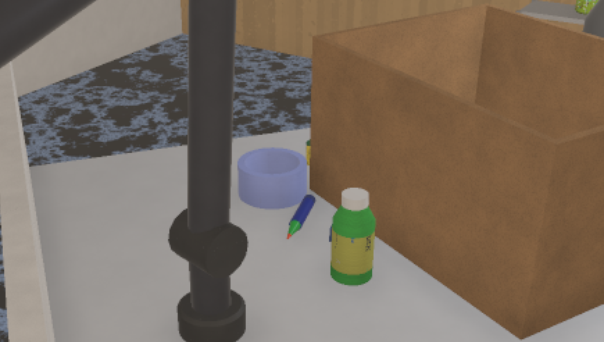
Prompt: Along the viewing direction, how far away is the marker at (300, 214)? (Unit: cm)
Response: Approximately 104 centimetres.

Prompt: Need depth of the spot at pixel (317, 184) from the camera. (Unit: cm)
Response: Its depth is about 112 centimetres.

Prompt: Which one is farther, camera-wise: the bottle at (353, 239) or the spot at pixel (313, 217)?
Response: the spot at pixel (313, 217)

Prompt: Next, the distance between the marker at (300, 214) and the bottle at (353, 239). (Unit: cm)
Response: 16 centimetres

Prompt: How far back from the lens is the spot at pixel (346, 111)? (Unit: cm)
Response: Its depth is about 101 centimetres.

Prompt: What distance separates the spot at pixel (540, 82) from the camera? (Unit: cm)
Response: Close to 112 centimetres.

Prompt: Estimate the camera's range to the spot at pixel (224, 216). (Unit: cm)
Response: About 77 centimetres from the camera.

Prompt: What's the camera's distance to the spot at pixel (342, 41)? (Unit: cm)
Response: Estimated at 106 centimetres.

